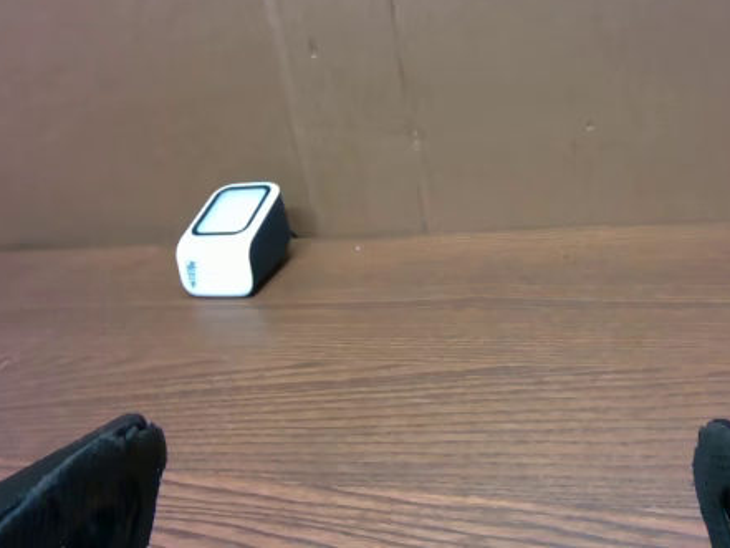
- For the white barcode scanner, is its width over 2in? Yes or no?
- Yes
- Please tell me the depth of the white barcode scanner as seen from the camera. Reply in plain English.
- The distance from the camera to the white barcode scanner comes out to 21.8in.
